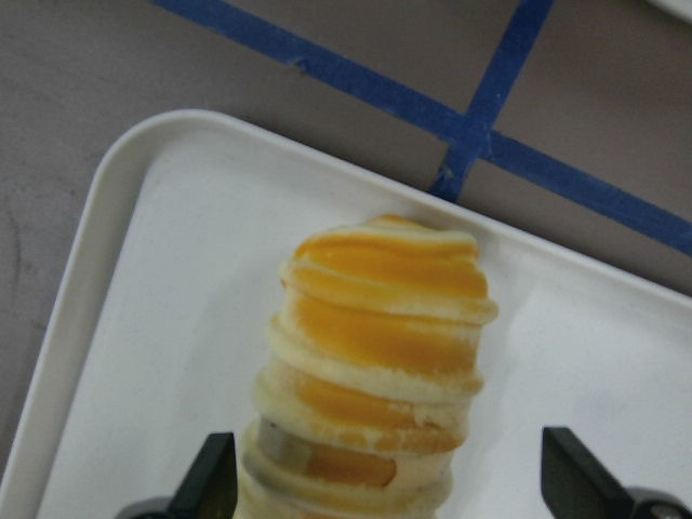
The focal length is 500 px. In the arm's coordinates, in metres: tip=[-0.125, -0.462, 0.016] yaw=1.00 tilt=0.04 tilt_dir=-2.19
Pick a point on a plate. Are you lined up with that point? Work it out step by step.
Plate: pixel (202, 199)
Spot straight below the gripper: (386, 444)
Offset right in the picture ≈ -0.060 m
Offset up in the picture ≈ 0.079 m
Picture right, in the arm's axes = (cos(yaw), sin(yaw)) = (cos(1.00), sin(1.00)) = (0.540, 0.841)
Picture up, in the arm's axes = (-sin(yaw), cos(yaw)) = (-0.841, 0.540)
Move = offset right · picture right + offset up · picture up = -0.060 · (0.540, 0.841) + 0.079 · (-0.841, 0.540) = (-0.099, -0.008) m
Target = tip + move = (-0.125, -0.462) + (-0.099, -0.008) = (-0.224, -0.470) m
Distance to move = √((-0.099)² + (-0.008)²) = 0.099 m
Lined up (within 0.02 m)? 0.099 ≥ 0.02, so no
